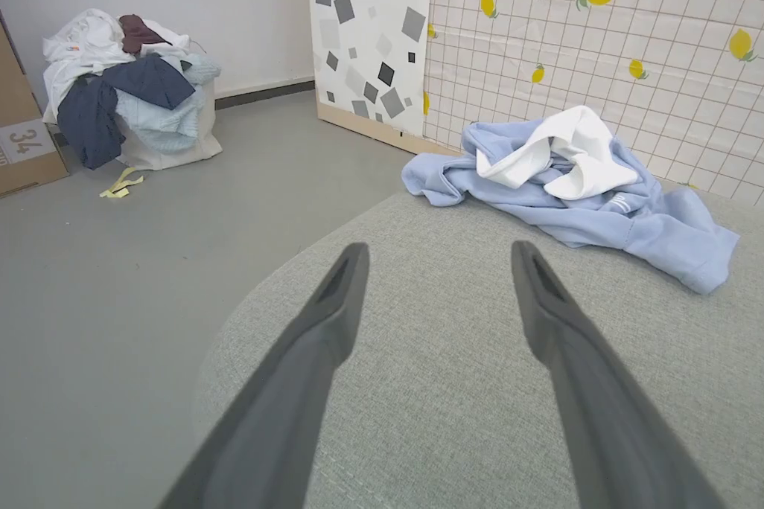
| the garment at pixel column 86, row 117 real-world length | 25 cm |
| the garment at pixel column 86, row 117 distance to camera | 95 cm |
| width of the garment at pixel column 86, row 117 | 15 cm |
